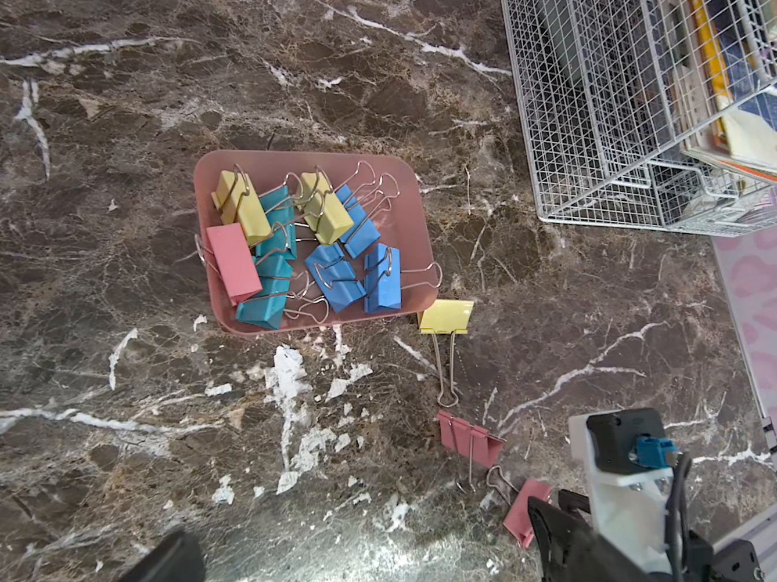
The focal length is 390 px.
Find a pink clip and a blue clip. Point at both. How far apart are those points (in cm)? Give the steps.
Pink clip: pixel (225, 237), depth ≈ 28.5 cm
Blue clip: pixel (326, 264), depth ≈ 32.5 cm
Offset in the image plane ≈ 6.8 cm
Depth offset = 32.5 - 28.5 = 4.0 cm
Distance = sqrt(offset in the image plane^2 + depth offset^2) = sqrt(6.8^2 + 4.0^2) = 7.9 cm
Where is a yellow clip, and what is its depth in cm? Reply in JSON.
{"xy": [237, 196], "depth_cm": 29.4}
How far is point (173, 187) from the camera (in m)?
0.310
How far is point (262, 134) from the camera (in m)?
0.346
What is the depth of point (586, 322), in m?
0.453
